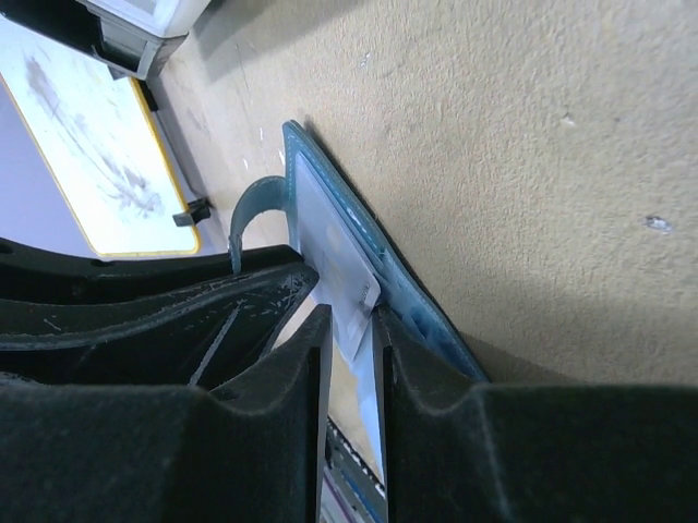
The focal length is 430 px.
If you measured straight from pixel (109, 361) to pixel (466, 105) with a ruler, what would you get, in m? Answer: 0.139
How far from the camera would you say pixel (623, 294) is, in m? Answer: 0.066
Does pixel (352, 291) appear deeper in the image than pixel (452, 224)? Answer: Yep
What depth would a depth sensor at the camera report for pixel (237, 313), in m? Answer: 0.170
nearer the camera? pixel (466, 105) or pixel (109, 361) Answer: pixel (466, 105)
